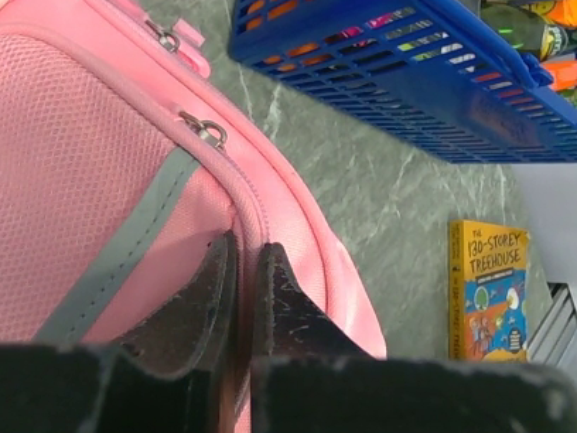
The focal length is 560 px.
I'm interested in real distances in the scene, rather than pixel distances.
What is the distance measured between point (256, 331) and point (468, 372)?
5.8 centimetres

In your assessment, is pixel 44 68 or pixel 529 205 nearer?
pixel 44 68

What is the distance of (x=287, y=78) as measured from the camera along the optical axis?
46.1cm

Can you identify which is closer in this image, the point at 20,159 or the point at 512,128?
the point at 20,159

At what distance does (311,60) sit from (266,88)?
6.9 centimetres

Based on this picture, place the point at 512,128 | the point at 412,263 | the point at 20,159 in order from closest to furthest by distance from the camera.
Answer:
the point at 20,159
the point at 512,128
the point at 412,263

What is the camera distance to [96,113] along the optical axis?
6.31 inches

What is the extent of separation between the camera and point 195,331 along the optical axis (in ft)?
0.282

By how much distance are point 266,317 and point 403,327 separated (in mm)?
509

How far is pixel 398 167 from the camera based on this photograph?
58.8 cm

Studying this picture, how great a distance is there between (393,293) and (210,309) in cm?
49.3

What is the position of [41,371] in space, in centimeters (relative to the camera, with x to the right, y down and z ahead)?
(-1.5, 0.9, 3.4)

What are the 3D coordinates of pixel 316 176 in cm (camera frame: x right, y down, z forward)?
(2.5, -3.7, 50.6)

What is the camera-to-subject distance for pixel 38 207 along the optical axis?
0.503 ft

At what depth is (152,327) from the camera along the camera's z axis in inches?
3.43

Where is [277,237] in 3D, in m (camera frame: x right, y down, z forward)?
(-0.003, 0.006, 0.164)

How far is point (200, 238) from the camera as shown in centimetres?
15.9

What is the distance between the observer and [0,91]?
0.156 m

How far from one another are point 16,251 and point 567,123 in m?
0.395

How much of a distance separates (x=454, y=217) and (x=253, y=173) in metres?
0.524

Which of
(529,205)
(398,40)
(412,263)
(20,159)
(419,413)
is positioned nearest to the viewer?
(419,413)

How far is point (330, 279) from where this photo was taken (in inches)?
6.84
